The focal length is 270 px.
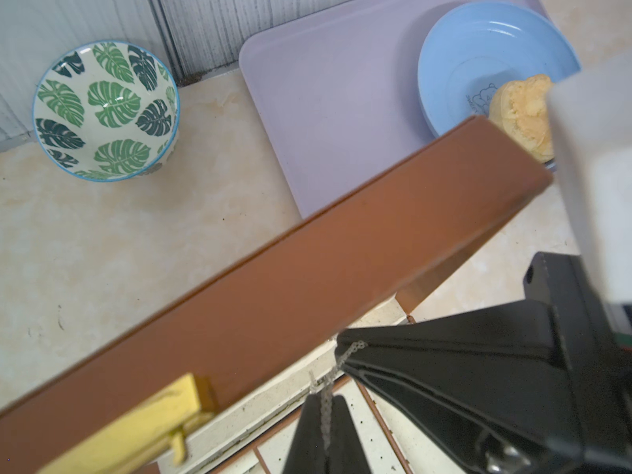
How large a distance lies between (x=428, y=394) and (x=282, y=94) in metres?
0.310

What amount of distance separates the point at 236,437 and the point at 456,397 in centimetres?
18.0

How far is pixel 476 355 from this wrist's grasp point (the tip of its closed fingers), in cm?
5.7

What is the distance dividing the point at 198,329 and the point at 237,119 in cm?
27.0

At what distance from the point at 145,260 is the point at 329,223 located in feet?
0.829

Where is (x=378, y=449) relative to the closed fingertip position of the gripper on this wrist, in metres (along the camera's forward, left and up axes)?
(0.107, -0.048, -0.100)

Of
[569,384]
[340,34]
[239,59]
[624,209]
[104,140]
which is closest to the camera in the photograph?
[624,209]

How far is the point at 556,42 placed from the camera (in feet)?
1.048

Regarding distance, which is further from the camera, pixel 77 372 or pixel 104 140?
pixel 104 140

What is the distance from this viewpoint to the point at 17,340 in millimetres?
247

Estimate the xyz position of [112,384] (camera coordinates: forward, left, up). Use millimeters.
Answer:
(79, 62, -43)

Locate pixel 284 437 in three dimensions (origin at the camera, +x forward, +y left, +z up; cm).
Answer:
(19.3, 2.4, -14.2)

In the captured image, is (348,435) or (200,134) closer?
(348,435)

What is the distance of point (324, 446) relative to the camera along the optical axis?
6.5cm

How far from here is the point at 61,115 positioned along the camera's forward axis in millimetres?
250

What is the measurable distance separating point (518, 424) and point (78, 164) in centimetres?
33.8

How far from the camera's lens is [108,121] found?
0.907 feet

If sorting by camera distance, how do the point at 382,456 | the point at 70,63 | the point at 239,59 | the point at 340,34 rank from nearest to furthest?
the point at 382,456 → the point at 70,63 → the point at 239,59 → the point at 340,34

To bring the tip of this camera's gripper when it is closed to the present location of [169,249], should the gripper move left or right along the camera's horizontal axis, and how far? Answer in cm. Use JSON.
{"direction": "left", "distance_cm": 15.1}

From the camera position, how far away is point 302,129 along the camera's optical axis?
1.001 ft

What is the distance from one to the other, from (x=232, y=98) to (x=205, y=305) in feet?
0.924

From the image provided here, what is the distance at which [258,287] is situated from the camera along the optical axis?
85mm

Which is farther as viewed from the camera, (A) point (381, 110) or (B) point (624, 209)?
(A) point (381, 110)

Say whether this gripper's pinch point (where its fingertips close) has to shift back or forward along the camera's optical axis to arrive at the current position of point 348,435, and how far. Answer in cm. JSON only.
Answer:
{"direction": "back", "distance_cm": 2.5}

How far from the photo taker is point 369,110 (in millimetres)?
315

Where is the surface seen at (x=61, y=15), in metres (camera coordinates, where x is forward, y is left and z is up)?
(0.221, 0.202, 0.164)

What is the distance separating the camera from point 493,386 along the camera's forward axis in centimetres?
8.0
